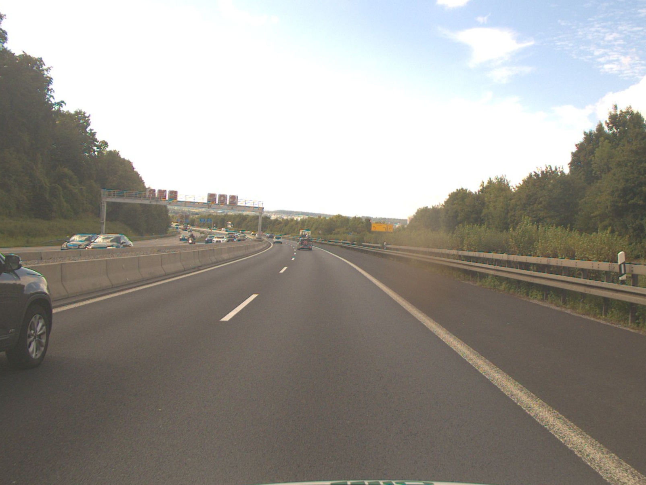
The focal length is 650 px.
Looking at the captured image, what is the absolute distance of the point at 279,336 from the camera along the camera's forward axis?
10.4m

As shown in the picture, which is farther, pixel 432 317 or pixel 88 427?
pixel 432 317

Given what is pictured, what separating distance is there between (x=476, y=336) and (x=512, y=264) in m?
13.4

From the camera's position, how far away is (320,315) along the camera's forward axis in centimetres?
1333

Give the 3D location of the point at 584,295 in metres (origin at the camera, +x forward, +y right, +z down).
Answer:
(15.87, 6.46, 1.24)

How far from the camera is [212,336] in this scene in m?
10.4

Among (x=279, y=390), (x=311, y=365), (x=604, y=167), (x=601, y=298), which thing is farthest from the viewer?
(x=604, y=167)

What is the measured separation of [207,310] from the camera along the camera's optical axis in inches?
550

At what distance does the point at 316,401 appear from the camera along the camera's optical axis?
623 cm

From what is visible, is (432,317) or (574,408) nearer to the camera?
(574,408)

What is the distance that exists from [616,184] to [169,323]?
5032 centimetres

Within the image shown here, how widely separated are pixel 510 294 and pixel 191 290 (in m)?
9.32

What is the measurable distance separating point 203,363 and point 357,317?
5257 mm

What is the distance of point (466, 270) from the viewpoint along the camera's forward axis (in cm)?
2940

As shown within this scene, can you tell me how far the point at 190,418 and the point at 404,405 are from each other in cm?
192

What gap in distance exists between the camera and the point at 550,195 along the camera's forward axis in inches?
2774

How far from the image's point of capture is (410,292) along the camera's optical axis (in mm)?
19216

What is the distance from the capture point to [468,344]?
971 cm

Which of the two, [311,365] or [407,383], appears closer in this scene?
[407,383]

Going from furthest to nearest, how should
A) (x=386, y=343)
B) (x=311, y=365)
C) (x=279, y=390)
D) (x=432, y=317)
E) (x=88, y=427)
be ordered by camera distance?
(x=432, y=317) → (x=386, y=343) → (x=311, y=365) → (x=279, y=390) → (x=88, y=427)

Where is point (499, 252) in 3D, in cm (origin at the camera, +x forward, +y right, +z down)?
(2422, 661, 35)

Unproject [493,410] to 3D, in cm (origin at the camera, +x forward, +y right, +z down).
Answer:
(595, 157, 147)

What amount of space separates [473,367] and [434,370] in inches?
22.7
